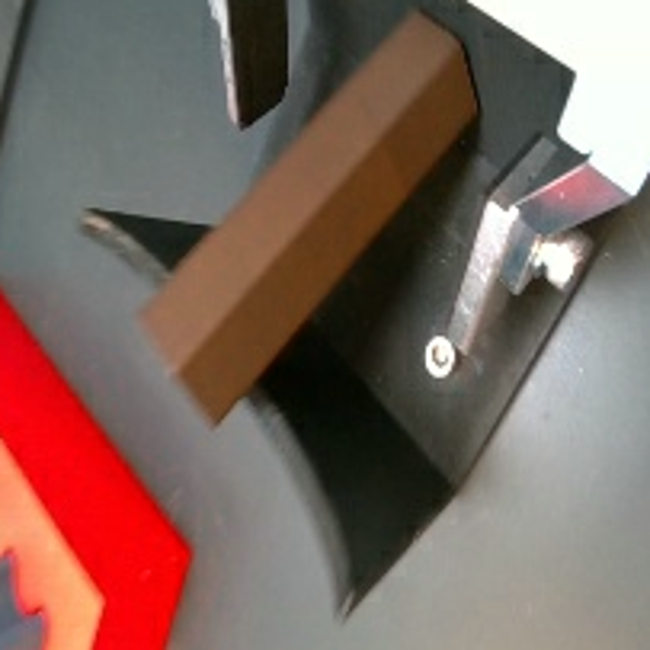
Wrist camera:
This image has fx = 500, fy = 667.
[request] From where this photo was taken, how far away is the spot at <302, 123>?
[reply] Looks like 19.2 cm.
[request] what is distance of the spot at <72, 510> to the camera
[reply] It's 22.9 cm away.
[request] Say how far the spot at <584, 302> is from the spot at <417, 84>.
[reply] Roughly 7.0 cm.
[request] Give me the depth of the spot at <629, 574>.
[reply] 14.5 cm.
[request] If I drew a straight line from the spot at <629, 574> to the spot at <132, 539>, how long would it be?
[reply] Roughly 19.7 cm.
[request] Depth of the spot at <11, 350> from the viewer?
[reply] Looks like 29.6 cm.
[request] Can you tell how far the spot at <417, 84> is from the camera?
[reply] It's 13.3 cm away.
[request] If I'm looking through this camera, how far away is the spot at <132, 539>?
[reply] The spot at <132, 539> sits about 23.2 cm away.
